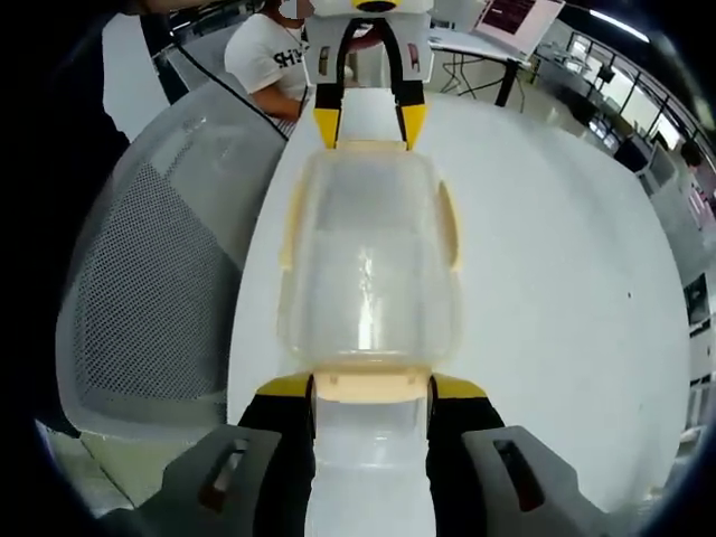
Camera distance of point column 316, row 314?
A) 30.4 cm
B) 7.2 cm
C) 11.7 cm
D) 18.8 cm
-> D
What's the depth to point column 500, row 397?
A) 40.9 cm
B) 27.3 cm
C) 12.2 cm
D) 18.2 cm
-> D
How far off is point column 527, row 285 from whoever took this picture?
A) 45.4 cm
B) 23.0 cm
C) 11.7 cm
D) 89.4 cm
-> B
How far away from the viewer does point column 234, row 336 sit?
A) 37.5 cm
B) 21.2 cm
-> B
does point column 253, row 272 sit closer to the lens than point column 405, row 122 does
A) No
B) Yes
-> A
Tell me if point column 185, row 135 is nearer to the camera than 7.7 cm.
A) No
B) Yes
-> A
